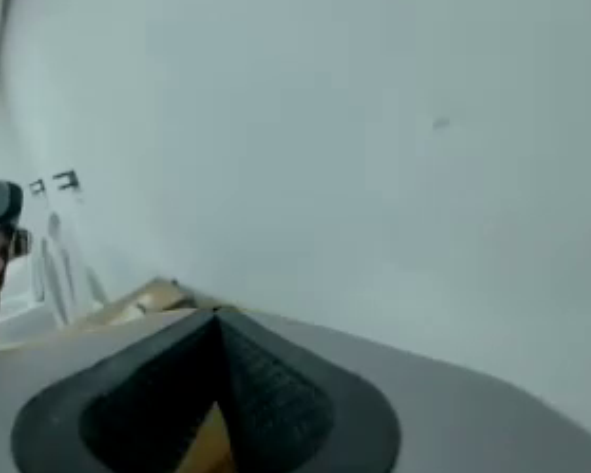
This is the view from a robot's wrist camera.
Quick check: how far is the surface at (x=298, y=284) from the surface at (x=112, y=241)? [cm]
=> Approx. 104.6 cm.
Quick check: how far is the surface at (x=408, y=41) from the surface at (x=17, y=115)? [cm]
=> Approx. 295.7 cm.
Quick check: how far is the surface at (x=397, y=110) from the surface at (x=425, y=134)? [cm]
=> Approx. 5.0 cm.
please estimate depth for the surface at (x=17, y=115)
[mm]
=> Approx. 1862 mm.
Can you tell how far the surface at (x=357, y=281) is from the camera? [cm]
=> Approx. 60.6 cm.
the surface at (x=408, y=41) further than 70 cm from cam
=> Nope.
